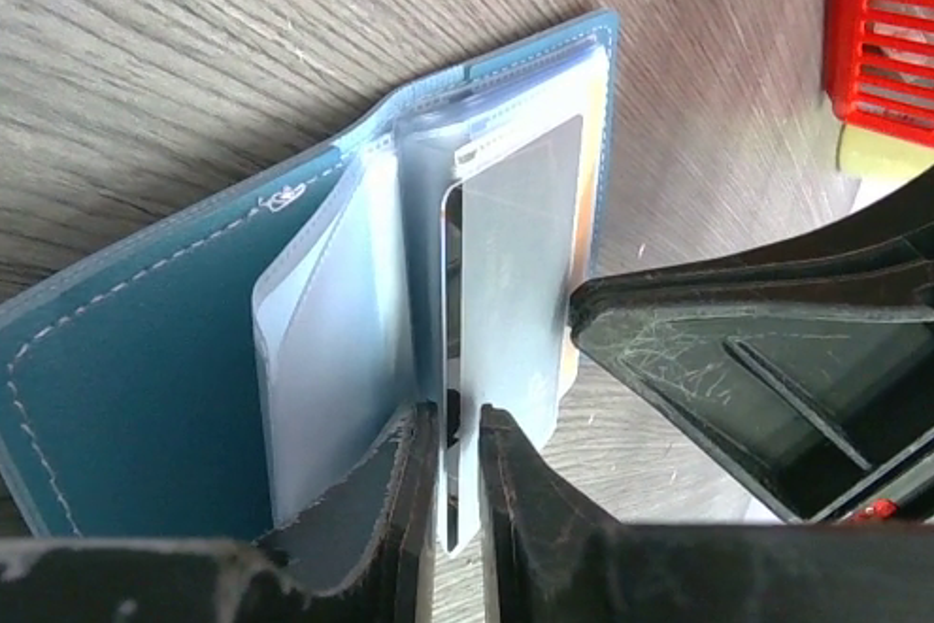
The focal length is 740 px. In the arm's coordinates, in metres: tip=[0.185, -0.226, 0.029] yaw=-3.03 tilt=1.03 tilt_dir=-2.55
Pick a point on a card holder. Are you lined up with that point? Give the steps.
Card holder: pixel (112, 386)
Spot straight below the gripper: (389, 398)
Offset right in the picture ≈ -0.059 m
Offset up in the picture ≈ 0.033 m
Picture right, in the arm's axes = (cos(yaw), sin(yaw)) = (cos(-3.03), sin(-3.03)) = (-0.994, -0.111)
Picture up, in the arm's axes = (-sin(yaw), cos(yaw)) = (0.111, -0.994)
Move = offset right × picture right + offset up × picture up = -0.059 × (-0.994, -0.111) + 0.033 × (0.111, -0.994) = (0.062, -0.026) m
New position = tip + move = (0.185, -0.226) + (0.062, -0.026) = (0.247, -0.252) m
Distance to move = √(0.062² + (-0.026)²) = 0.067 m
Lined up (within 0.02 m)? 0.067 ≥ 0.02, so no
